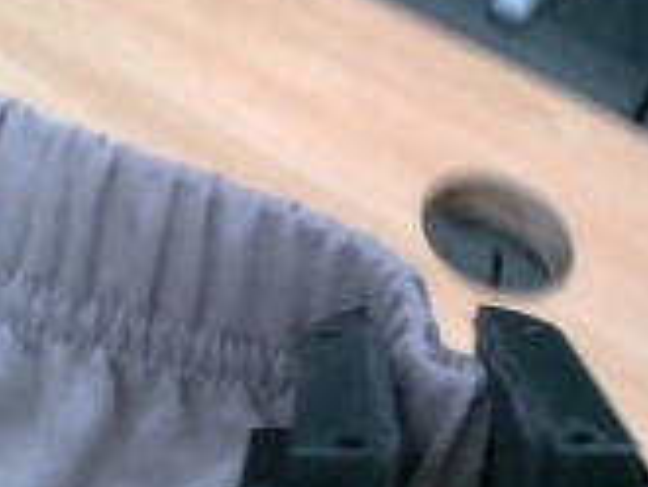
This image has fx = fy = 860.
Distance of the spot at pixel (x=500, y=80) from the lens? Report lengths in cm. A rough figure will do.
32 cm or so.
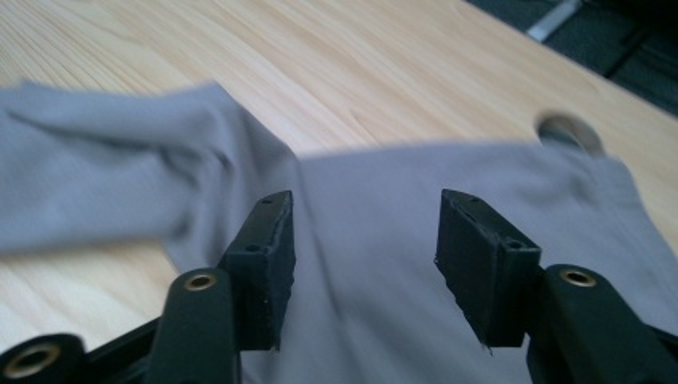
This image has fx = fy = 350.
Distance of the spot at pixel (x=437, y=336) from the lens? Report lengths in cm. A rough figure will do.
18 cm or so.
